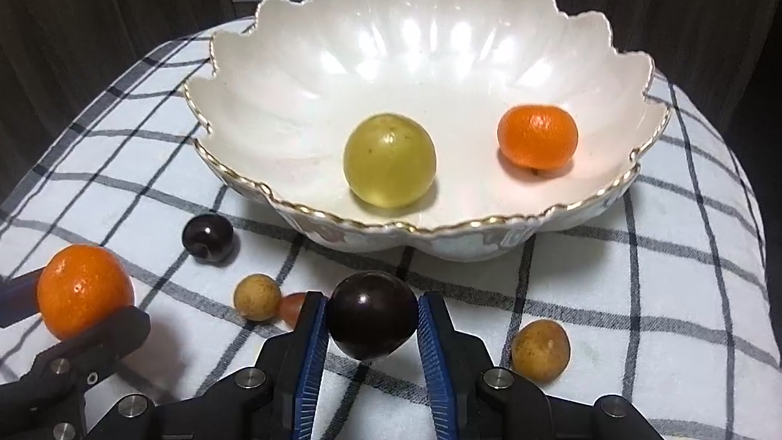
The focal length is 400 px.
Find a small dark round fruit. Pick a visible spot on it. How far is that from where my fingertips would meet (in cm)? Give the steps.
Where the fingertips would meet: at (376, 306), depth ≈ 12.9 cm
Small dark round fruit: at (372, 309), depth ≈ 11.0 cm
Ahead = object depth - fingertip depth = 11.0 - 12.9 = -1.9 cm
Right of the fingertips ≈ -0.1 cm
Down from the fingertips ≈ -0.4 cm
Straight-line distance = √(ahead² + right² + down²) = √((-1.9)² + (-0.1)² + (-0.4)²) = 1.9 cm
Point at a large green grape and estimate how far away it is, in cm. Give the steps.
Location: (390, 154)
Opposite edges: (390, 113), (390, 208)
Size in pixels = 208 - 113 = 95 px
True size ≈ 4.7 cm
Distance = focal length · true size / size in pixels = 400 · 4.7 / 95 = 19.8 cm
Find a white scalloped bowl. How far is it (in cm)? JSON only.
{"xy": [448, 54], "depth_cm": 31.3}
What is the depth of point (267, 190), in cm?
15.7
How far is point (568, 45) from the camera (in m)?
0.26
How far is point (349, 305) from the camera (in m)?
0.11
